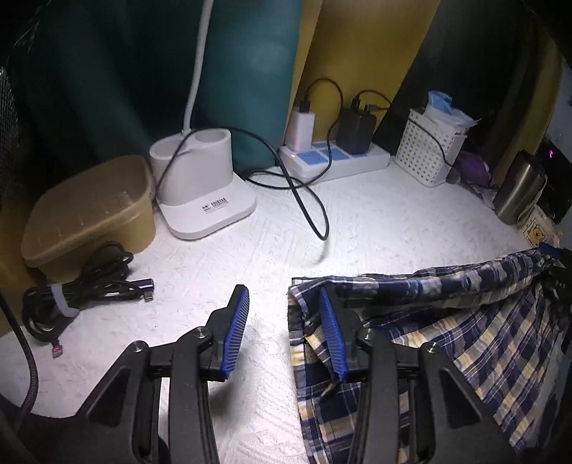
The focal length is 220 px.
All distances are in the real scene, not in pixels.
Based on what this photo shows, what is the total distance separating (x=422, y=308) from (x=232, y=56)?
10.36 inches

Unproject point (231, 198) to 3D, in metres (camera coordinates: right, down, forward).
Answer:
(-0.058, -0.040, 0.230)

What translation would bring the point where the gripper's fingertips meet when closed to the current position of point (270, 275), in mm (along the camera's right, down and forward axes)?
(-12, -1, 56)

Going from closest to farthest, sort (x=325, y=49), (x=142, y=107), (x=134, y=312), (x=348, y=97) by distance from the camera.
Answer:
(x=134, y=312)
(x=142, y=107)
(x=325, y=49)
(x=348, y=97)

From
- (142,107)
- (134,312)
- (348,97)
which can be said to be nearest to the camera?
(134,312)

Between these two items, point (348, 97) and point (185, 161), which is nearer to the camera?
point (185, 161)

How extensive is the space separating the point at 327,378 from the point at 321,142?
1.000ft

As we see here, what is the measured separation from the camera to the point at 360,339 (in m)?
0.07

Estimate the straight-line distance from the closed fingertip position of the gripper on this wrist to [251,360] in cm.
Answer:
5.8

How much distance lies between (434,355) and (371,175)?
30.9 centimetres

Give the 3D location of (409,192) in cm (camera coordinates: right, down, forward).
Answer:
(20.0, -7.0, 30.8)

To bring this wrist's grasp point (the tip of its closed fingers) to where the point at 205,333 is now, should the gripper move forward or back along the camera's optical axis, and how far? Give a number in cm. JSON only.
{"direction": "back", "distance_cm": 5.4}

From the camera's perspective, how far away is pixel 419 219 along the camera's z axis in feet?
0.87

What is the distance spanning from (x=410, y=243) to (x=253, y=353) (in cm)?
21.0

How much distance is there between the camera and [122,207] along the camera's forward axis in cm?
14.4

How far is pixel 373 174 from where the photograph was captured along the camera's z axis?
32.8cm

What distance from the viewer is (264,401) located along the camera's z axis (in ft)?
0.38

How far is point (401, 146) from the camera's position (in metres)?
0.34

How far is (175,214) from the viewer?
205mm

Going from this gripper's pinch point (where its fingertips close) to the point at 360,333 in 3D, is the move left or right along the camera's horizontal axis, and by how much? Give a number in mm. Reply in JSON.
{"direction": "right", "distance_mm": 30}

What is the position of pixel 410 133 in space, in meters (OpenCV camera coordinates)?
(0.223, -0.182, 0.314)

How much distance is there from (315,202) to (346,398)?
0.691ft

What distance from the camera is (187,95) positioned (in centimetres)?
16.9

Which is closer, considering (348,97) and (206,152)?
(206,152)

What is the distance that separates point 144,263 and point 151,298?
0.131 ft

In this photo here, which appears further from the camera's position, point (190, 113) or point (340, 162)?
point (340, 162)

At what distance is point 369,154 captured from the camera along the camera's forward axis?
0.32m
